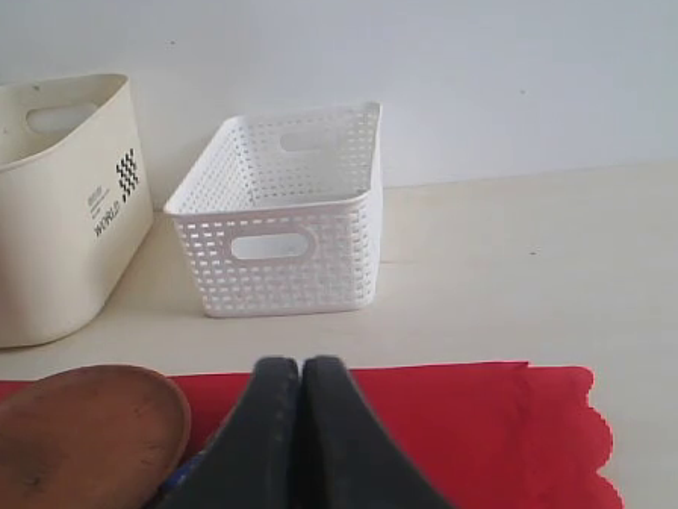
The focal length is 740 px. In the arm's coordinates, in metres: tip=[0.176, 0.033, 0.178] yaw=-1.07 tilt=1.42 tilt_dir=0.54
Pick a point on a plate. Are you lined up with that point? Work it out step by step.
Plate: pixel (58, 462)
Going straight down, the gripper lands: below the image
Offset right in the image ~ -0.172 m
Offset up in the image ~ 0.207 m
Image right, in the arm's axes = (cos(yaw), sin(yaw)) = (cos(-1.07), sin(-1.07)) = (0.480, -0.877)
Image up, in the arm's axes = (-sin(yaw), cos(yaw)) = (0.877, 0.480)
Move = offset right * image right + offset up * image up = -0.172 * (0.480, -0.877) + 0.207 * (0.877, 0.480) = (0.099, 0.250) m
Goal = tip + move = (0.176, 0.033) + (0.099, 0.250) = (0.275, 0.283) m
Length of the move = sqrt(0.099**2 + 0.250**2) = 0.269 m
Lined up (within 0.02 m)? 0.269 >= 0.02, so no
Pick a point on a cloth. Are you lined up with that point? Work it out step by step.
Cloth: pixel (495, 446)
Going straight down, the gripper lands: below the image
Offset right in the image ~ 0.063 m
Offset up in the image ~ 0.180 m
Image right, in the arm's axes = (cos(yaw), sin(yaw)) = (cos(-1.07), sin(-1.07)) = (0.480, -0.877)
Image up, in the arm's axes = (-sin(yaw), cos(yaw)) = (0.877, 0.480)
Move = offset right * image right + offset up * image up = 0.063 * (0.480, -0.877) + 0.180 * (0.877, 0.480) = (0.188, 0.031) m
Goal = tip + move = (0.176, 0.033) + (0.188, 0.031) = (0.364, 0.064) m
Length of the move = sqrt(0.188**2 + 0.031**2) = 0.191 m
Lined up (within 0.02 m)? 0.191 >= 0.02, so no
